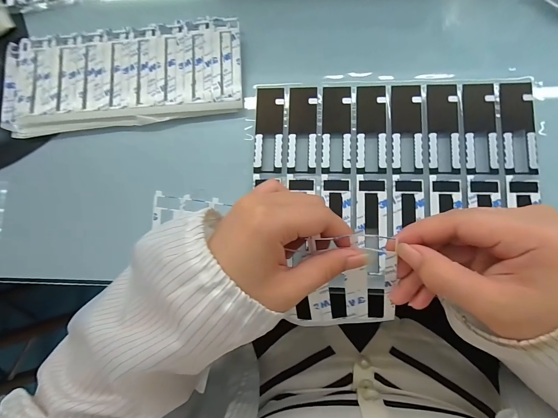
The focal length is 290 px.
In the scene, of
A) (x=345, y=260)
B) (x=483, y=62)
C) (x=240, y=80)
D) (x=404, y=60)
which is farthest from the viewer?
(x=404, y=60)

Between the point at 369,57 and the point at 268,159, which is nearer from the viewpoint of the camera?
the point at 268,159

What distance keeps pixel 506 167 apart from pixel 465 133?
47 mm

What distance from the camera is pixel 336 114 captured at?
0.273m

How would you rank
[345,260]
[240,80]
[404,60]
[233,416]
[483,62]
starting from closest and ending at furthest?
[345,260], [233,416], [240,80], [483,62], [404,60]

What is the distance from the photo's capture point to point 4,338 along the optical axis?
84.6 cm

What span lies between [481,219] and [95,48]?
1.265 ft

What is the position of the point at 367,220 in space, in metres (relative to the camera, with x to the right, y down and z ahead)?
(0.082, 0.011, 0.257)

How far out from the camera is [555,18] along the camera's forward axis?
259 mm

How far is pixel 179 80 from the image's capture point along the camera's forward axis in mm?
293

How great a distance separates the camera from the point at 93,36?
31.2 cm

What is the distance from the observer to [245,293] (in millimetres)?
164

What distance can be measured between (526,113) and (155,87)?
1.163 feet

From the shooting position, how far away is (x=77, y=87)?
30.8 cm

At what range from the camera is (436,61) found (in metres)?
0.345

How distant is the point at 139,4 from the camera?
0.314m

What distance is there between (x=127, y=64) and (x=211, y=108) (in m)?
0.103

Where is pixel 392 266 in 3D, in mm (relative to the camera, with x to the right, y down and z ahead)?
(77, 39, 191)

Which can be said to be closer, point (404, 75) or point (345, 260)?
point (345, 260)

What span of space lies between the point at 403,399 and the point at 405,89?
0.300 metres

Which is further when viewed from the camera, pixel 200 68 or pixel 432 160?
pixel 200 68

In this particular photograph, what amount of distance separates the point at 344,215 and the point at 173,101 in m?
0.203

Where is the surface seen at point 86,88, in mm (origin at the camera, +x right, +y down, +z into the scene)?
(-198, -125, 306)
